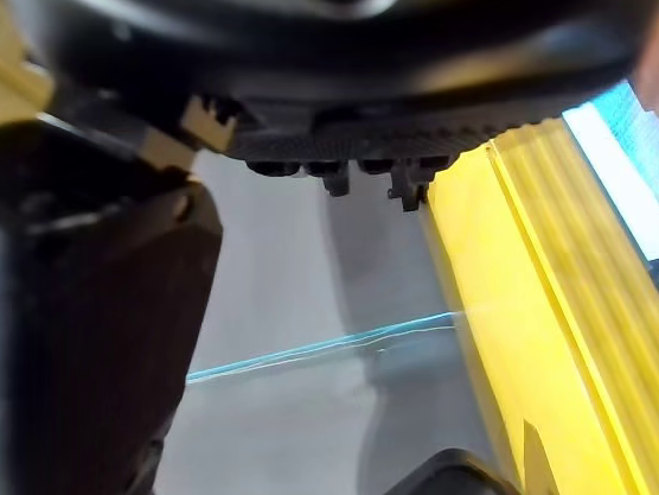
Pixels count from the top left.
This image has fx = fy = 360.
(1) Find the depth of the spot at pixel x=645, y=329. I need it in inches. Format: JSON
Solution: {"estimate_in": 5.9}
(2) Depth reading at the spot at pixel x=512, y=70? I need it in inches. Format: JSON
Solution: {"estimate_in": 1.9}
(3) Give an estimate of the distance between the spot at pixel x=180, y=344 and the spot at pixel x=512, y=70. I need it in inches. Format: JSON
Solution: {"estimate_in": 2.9}
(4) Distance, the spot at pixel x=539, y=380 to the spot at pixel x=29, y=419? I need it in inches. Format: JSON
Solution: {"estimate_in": 9.7}
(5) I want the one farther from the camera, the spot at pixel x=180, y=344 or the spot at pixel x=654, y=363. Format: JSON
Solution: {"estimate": "spot at pixel x=654, y=363"}
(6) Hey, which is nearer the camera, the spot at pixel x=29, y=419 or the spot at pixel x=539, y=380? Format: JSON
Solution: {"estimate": "spot at pixel x=29, y=419"}
